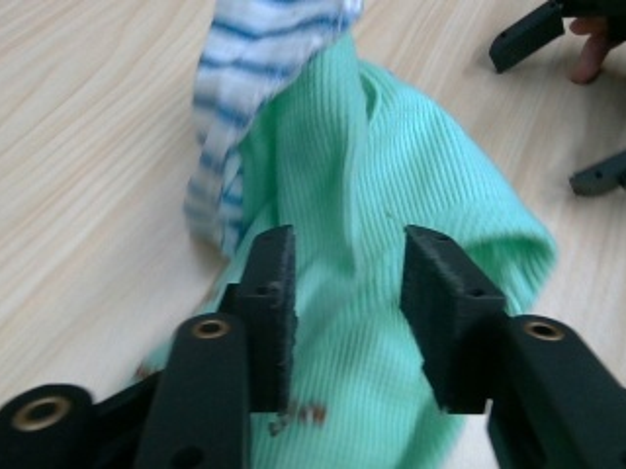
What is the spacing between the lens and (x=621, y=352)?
0.593 feet

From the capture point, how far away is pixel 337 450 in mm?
150

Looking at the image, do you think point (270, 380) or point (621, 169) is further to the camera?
point (621, 169)

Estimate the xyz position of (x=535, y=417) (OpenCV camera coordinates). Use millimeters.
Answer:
(30, 25, 57)

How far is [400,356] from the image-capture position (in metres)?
0.16

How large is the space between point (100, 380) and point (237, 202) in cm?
8.2

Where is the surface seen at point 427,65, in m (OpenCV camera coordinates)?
(0.070, -0.103, 0.258)

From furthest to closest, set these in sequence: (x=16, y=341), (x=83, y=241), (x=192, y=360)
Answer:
(x=83, y=241), (x=16, y=341), (x=192, y=360)

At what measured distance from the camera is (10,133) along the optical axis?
20.2 centimetres

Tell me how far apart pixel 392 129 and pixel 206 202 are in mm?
84

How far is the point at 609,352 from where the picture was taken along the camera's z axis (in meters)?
0.18

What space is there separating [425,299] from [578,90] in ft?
0.81

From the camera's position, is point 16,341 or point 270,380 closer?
point 270,380

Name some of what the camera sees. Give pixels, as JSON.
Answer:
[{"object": "green fabric", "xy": [368, 196]}]

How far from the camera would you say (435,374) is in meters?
0.08

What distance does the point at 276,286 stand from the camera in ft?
0.25

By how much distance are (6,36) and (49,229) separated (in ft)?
0.43

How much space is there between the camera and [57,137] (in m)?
0.20
